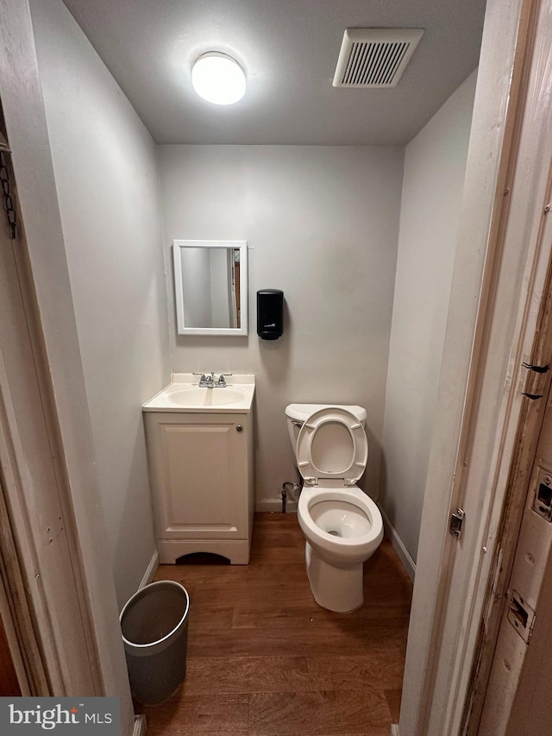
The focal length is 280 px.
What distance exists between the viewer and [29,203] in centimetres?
51

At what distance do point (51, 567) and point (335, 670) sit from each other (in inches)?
47.2

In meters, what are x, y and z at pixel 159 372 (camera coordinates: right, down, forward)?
(-0.69, 0.03, 1.66)

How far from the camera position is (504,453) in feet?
1.58

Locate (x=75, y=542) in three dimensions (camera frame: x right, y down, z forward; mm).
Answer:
(-444, 386, 626)

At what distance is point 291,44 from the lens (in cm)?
100

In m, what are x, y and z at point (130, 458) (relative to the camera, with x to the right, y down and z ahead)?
(-0.67, 0.42, 1.31)

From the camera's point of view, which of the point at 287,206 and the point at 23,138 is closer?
the point at 23,138

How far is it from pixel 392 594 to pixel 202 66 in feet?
8.08

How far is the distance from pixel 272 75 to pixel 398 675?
7.97ft

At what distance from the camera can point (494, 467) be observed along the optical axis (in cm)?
50

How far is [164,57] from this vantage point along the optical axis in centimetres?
104

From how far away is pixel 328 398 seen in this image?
6.28 ft

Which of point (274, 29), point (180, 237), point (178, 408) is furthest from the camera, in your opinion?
point (180, 237)

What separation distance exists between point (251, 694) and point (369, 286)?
200 cm

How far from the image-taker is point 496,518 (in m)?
0.50

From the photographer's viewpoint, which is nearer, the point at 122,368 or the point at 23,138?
the point at 23,138

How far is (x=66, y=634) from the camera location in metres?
0.62

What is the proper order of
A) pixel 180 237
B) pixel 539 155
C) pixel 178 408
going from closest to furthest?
pixel 539 155
pixel 178 408
pixel 180 237

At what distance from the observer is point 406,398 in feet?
5.29

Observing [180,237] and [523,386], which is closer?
[523,386]

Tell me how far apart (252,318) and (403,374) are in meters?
0.97

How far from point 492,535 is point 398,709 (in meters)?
1.08
